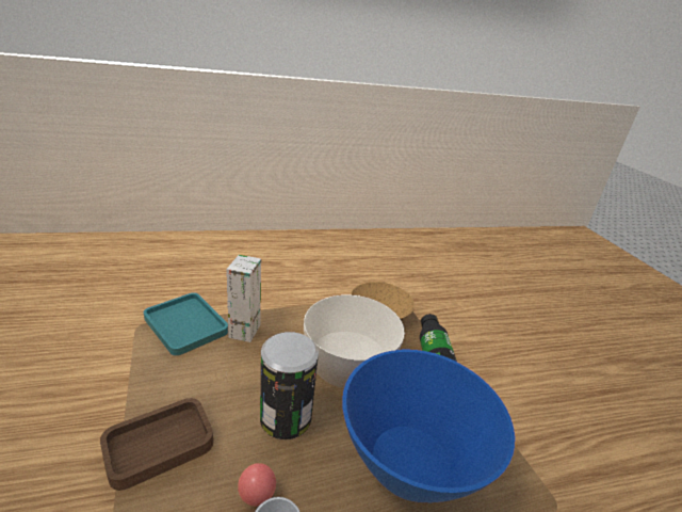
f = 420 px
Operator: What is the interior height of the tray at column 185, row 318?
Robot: About 0.009 m
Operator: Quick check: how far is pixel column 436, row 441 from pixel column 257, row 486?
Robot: About 0.235 m
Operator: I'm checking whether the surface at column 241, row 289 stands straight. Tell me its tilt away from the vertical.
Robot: About 0°
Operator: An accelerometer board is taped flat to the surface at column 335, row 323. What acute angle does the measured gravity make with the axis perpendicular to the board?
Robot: About 73°
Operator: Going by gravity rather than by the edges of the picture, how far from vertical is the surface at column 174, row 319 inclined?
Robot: About 90°
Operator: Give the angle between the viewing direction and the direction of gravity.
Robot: About 61°
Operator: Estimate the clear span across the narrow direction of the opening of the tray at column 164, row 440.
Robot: About 0.062 m
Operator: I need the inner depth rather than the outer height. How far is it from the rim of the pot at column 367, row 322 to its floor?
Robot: About 0.064 m
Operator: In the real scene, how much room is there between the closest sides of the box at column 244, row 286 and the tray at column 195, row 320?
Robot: About 0.006 m
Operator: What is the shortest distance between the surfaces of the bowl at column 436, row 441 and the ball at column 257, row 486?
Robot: About 0.090 m
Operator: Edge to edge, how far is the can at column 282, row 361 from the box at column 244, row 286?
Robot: About 0.123 m
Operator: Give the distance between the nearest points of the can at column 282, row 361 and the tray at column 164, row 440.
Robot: About 0.058 m
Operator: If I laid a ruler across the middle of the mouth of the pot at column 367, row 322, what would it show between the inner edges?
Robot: About 0.145 m
